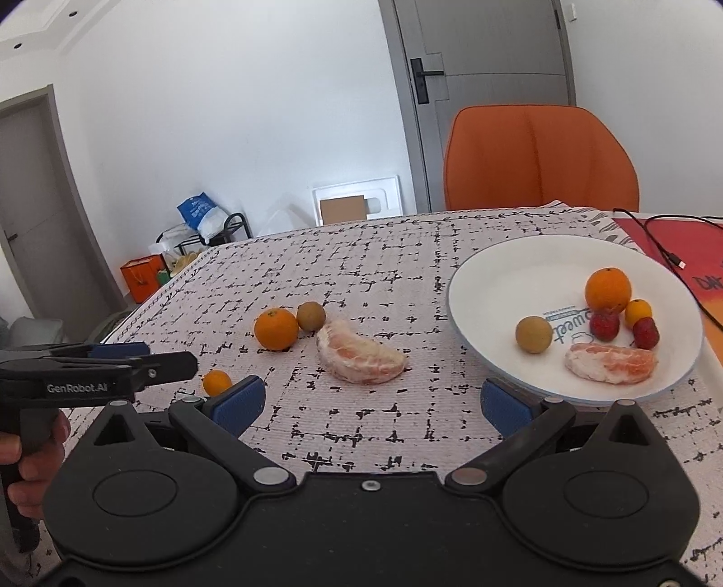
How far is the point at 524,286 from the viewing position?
0.277m

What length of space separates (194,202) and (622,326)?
206.9 cm

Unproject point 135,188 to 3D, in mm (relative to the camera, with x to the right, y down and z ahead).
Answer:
(-1684, -782, 1886)

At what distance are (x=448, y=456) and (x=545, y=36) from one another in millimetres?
1812

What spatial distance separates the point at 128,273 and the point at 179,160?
3.413 ft

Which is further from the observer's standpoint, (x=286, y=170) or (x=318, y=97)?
(x=286, y=170)

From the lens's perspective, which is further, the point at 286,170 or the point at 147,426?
the point at 286,170

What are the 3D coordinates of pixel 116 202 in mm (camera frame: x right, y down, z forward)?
(-1957, -732, 1977)

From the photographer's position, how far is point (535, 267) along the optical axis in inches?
11.25

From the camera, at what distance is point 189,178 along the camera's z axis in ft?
5.967

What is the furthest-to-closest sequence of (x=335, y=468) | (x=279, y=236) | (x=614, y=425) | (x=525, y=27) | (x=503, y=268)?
1. (x=525, y=27)
2. (x=279, y=236)
3. (x=503, y=268)
4. (x=335, y=468)
5. (x=614, y=425)

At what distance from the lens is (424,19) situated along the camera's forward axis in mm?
1172

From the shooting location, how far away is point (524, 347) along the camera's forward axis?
8.57 inches

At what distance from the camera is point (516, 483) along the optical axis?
0.051 m

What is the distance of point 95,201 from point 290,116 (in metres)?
1.803

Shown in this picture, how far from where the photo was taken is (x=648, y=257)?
0.744 feet

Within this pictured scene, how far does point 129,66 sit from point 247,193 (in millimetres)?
1349

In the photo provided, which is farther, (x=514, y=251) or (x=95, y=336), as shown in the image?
(x=95, y=336)

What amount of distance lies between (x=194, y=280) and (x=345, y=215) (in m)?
1.344

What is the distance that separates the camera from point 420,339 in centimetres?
26.7

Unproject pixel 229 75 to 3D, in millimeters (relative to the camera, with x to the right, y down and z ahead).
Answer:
(-782, -1229, 1441)

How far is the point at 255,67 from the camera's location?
1.410 m

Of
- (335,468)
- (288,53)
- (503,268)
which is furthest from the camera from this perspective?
(288,53)
